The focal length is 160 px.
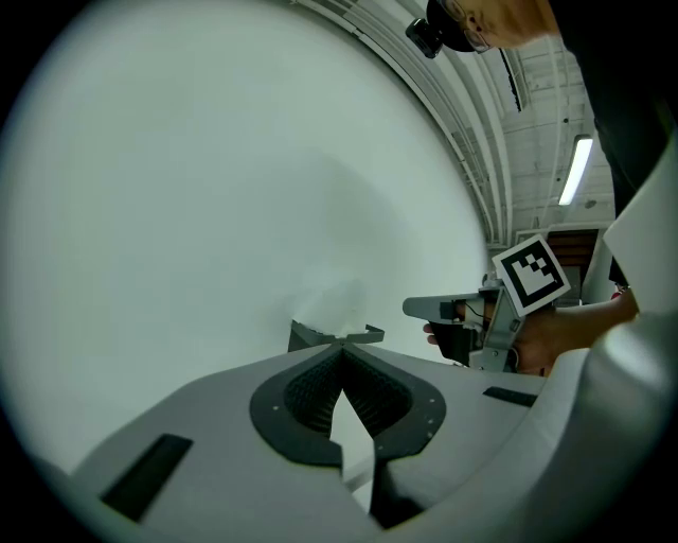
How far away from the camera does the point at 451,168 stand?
1003 millimetres

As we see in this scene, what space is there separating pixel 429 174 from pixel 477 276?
122.2cm

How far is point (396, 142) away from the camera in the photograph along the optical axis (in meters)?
0.511

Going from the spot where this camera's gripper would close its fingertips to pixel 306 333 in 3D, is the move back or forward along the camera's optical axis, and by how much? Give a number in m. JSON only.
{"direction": "forward", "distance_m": 0.145}

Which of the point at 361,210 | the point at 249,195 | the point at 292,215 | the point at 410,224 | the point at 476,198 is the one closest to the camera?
the point at 249,195

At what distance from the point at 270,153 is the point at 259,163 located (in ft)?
0.116

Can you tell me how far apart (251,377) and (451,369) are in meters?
0.105

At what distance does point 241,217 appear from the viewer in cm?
23.1

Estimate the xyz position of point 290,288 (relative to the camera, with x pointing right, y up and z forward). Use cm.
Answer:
(-9.0, -3.5, 28.3)

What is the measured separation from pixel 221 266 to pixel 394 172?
56.4cm

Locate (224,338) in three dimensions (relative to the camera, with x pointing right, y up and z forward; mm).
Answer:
(-187, -111, 213)

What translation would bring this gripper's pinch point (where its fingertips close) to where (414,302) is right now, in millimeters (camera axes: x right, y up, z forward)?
(82, 14, 69)

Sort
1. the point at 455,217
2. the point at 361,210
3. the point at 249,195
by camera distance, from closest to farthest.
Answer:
1. the point at 249,195
2. the point at 361,210
3. the point at 455,217

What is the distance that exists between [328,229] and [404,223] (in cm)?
30.1

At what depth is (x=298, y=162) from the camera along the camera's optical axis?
0.940 ft

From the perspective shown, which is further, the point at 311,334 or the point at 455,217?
the point at 455,217

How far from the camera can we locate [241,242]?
0.763 feet

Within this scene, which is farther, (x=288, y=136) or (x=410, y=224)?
(x=410, y=224)

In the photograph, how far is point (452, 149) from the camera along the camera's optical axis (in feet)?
3.415

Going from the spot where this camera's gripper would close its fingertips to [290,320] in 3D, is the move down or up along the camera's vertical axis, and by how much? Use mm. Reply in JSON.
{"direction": "down", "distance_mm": 41}

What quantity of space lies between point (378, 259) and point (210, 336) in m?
0.405

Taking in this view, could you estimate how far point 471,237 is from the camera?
119.1 centimetres

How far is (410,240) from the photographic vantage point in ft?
1.723

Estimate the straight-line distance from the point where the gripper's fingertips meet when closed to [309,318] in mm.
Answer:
210

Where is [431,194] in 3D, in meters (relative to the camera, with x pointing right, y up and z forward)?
(0.438, 0.361, 0.661)

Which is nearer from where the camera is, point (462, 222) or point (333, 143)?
point (333, 143)

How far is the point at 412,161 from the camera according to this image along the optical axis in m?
0.572
